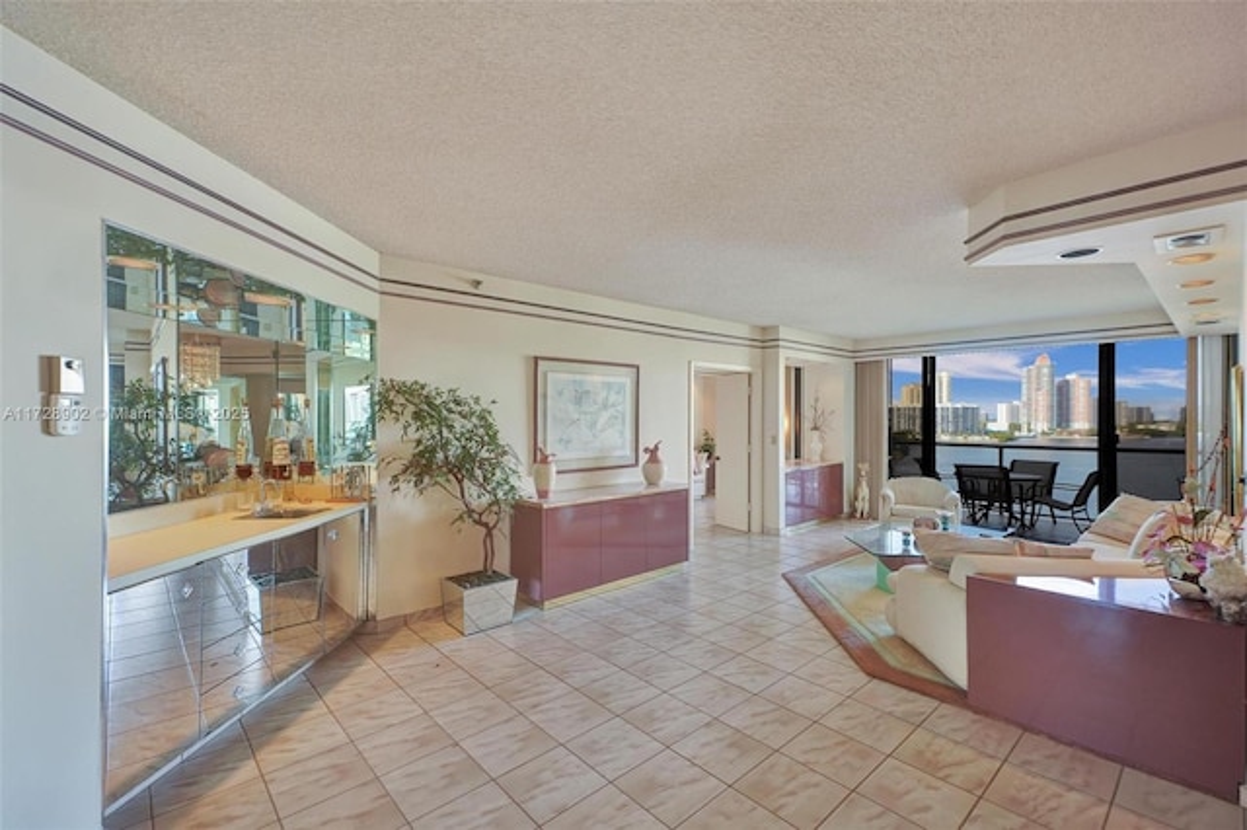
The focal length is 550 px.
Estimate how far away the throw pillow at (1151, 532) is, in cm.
371.1
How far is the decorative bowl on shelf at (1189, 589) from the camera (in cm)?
228.9
